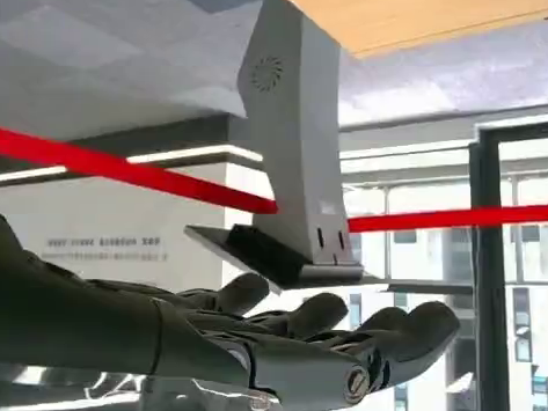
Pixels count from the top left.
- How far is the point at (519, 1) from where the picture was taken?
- Depth: 44 cm.
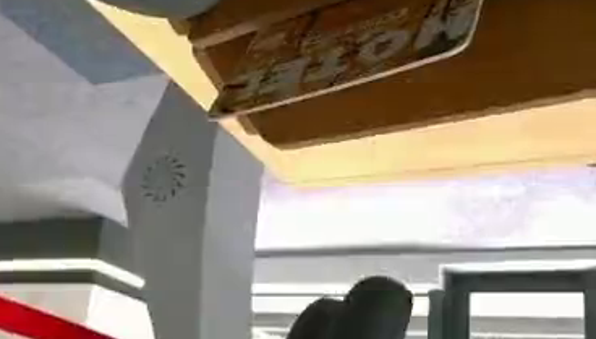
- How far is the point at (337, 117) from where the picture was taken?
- Depth: 18 cm.
